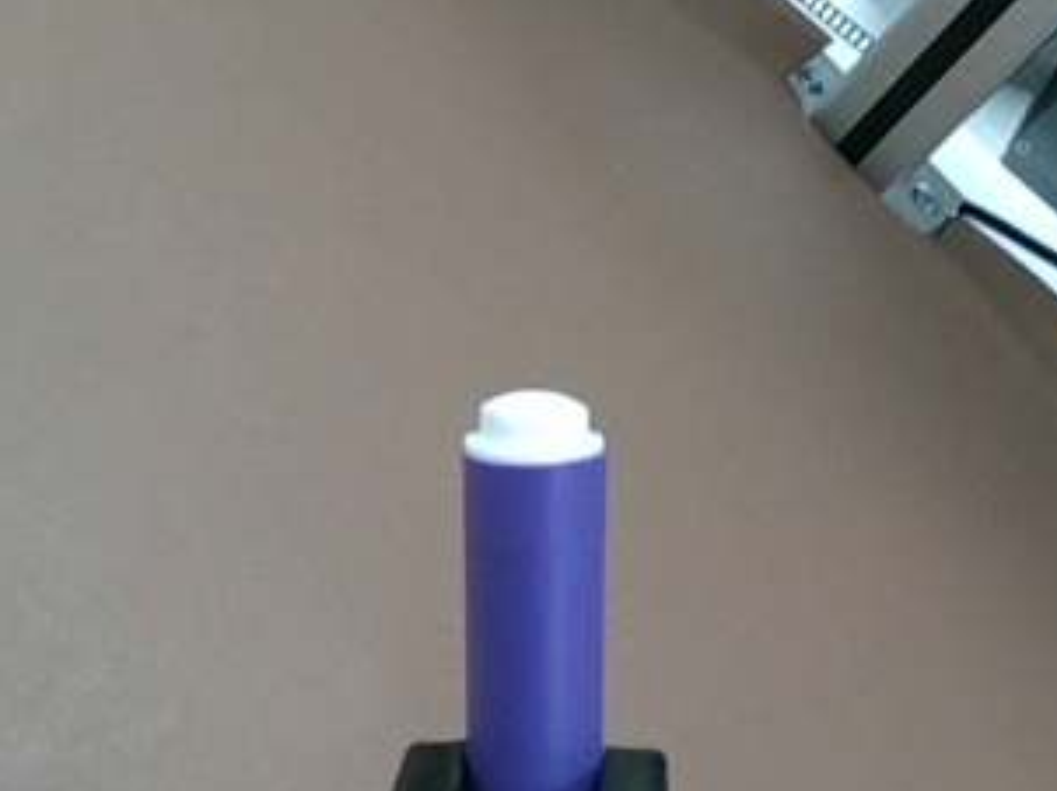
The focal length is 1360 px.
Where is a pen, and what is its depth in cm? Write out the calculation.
Position in the image: (533, 687)
Endpoints: (467, 766), (600, 766)
Apparent span = 600 - 467 = 133 px
Physical span: about 1.5 cm
Depth = focal length * physical span / apparent span = 1360 * 1.5 / 133 = 15.3 cm
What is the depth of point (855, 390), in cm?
42.3
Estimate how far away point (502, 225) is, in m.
0.393
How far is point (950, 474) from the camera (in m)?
0.424
